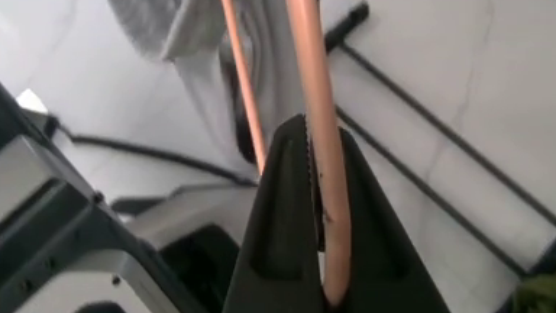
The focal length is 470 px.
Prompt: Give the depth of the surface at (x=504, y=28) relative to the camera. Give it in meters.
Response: 1.202 m.

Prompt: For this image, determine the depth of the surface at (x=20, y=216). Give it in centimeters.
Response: 38.2 cm.

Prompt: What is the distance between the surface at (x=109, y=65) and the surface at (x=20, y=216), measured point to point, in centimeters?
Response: 91.8 cm.

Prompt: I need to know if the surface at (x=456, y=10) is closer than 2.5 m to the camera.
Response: Yes.

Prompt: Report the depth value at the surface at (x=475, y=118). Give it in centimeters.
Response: 113.5 cm.

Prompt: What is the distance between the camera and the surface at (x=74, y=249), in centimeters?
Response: 39.5 cm.

